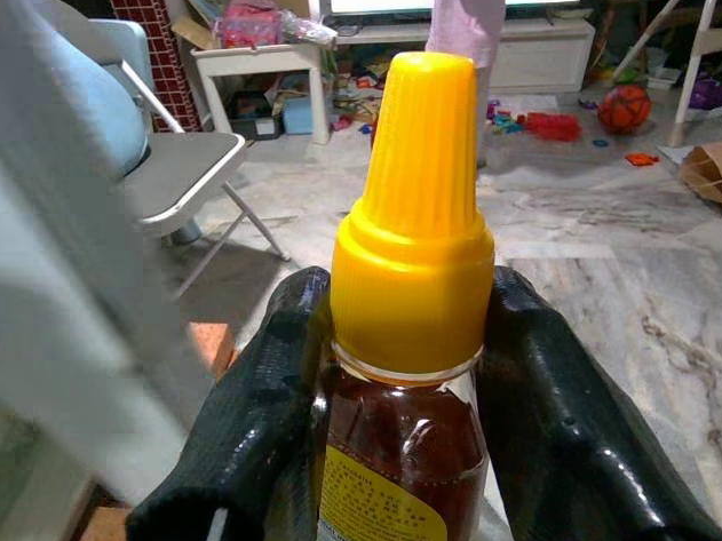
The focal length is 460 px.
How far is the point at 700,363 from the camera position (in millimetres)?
965

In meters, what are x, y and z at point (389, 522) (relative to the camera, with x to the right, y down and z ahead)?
(0.005, 0.047, 0.086)

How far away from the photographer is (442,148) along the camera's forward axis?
0.202ft

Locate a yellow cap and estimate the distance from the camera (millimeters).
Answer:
(411, 224), 64 millimeters

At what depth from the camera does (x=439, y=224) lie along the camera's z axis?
6.4 centimetres

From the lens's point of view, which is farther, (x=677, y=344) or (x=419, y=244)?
(x=677, y=344)

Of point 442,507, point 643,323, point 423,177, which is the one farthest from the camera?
point 643,323

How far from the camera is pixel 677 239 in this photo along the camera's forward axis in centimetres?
126.2

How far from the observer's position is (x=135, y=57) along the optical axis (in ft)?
3.65

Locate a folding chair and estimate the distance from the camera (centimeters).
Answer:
(180, 166), 96.4 centimeters

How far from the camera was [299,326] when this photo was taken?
0.07m

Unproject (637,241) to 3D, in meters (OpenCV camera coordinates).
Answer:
(0.764, -0.080, 1.266)

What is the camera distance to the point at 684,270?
1.17 meters

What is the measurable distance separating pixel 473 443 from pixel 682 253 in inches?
55.51

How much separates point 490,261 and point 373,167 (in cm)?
2.3

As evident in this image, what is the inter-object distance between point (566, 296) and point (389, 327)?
3.849 ft

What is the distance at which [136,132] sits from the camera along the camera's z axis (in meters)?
0.97

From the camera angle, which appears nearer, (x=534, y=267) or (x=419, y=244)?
(x=419, y=244)

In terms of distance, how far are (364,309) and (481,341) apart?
22mm
